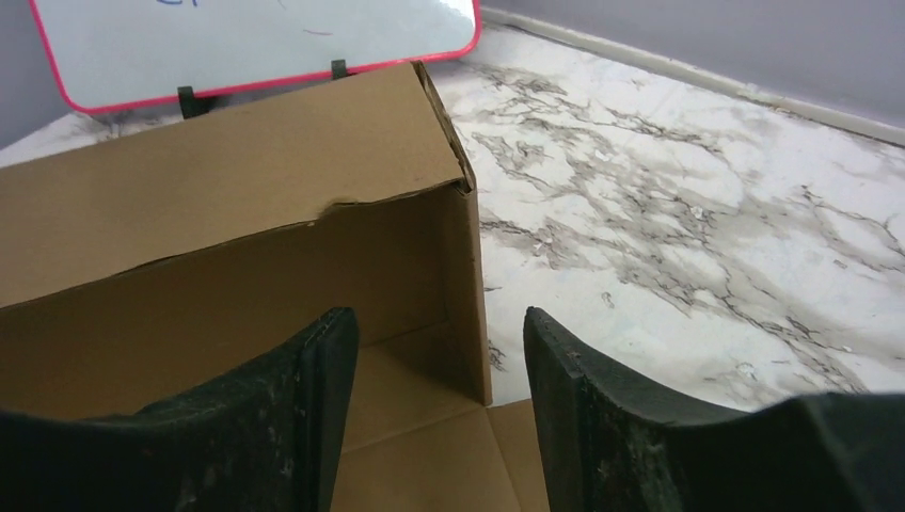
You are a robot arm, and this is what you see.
Placing a thin print of this photo face down on a lightbox and looking down through the paper, which side would the black clip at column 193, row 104 appear on: left or right?
right
To get the cardboard at column 281, row 208 more centred, should the arm rotate the camera a bit right?
no
Should the gripper head left in the camera's view if it wants to get sideways closer to the black clip?
yes
